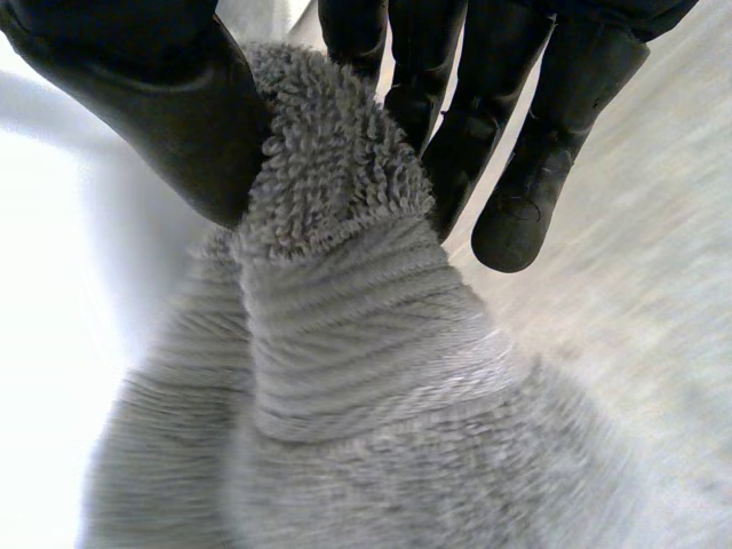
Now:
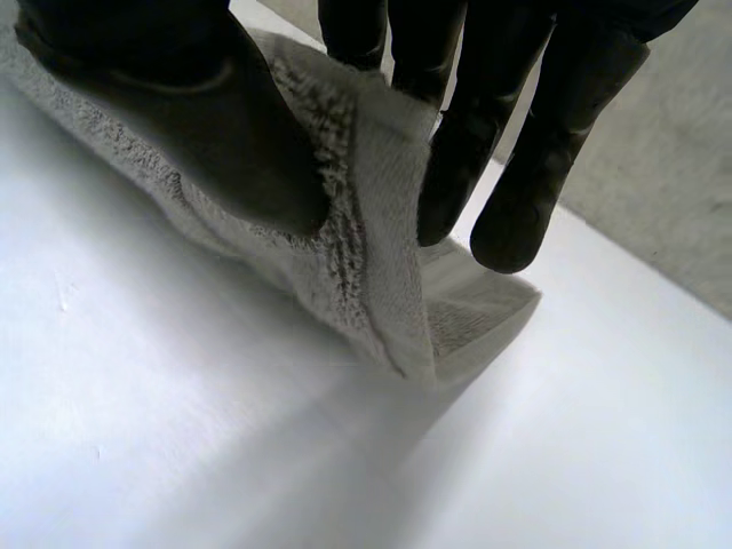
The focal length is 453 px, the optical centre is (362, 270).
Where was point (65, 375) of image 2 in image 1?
out of view
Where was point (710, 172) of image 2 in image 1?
[712, 447]
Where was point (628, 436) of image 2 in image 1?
out of view
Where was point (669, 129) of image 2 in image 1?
[678, 386]
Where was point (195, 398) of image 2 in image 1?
out of view
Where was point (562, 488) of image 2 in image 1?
out of view
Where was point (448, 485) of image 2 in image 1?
out of view
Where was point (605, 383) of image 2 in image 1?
out of view
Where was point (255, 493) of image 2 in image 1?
out of view
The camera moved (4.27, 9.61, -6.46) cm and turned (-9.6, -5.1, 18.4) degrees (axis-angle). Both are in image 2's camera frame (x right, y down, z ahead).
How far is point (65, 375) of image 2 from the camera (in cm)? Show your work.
Same point in image 1: out of view, so can't triangulate
Depth ≈ 31.8 cm
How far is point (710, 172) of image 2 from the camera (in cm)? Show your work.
Same point in image 1: (712, 447)
Lens distortion: small
Corrected for the turn = (712, 447) rotated by (9.6, 5.1, -18.4) degrees = (797, 247)
Parallax in x = 797 - 710 = 87 px
Pixels from centre = 797 - 362 = 435 px
Depth = (focal length * move right - pixels from centre * move ahead) / parallax = (453 * 4.27 - 435 * (-6.46)) / 87 = (1934.31 - (-2810.1)) / 87 = 4744.41 / 87 = 54.5 cm
